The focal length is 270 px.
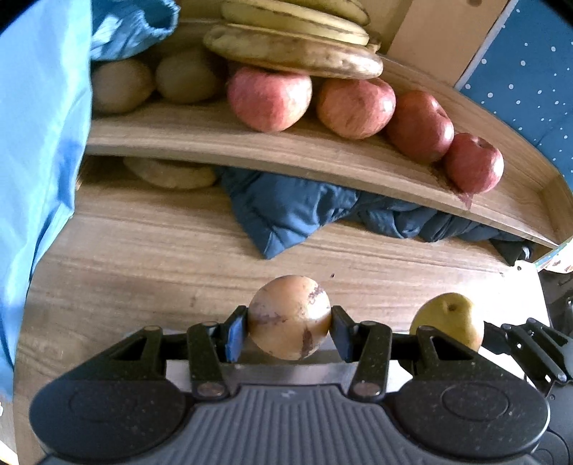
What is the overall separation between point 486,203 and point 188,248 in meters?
0.314

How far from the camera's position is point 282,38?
127mm

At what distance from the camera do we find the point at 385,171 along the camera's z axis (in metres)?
0.210

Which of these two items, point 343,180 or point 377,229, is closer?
point 343,180

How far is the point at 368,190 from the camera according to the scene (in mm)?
209

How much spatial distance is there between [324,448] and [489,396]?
0.045 meters

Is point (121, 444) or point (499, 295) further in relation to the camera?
point (499, 295)

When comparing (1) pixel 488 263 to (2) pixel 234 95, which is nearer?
(2) pixel 234 95

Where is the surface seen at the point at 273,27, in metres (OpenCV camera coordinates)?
(-0.011, -0.153, 0.135)

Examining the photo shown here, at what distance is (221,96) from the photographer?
0.666ft

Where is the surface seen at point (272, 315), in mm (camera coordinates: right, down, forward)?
(-8, 33, 129)

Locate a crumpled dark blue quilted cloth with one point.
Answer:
(287, 211)

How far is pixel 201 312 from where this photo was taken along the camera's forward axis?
18.8 cm

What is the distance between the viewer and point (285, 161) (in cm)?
18.8

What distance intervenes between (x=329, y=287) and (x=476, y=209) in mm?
180

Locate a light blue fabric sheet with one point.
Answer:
(39, 143)

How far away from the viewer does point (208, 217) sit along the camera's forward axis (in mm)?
226

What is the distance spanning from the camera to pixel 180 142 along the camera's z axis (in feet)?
0.572

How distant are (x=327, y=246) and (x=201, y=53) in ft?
0.669
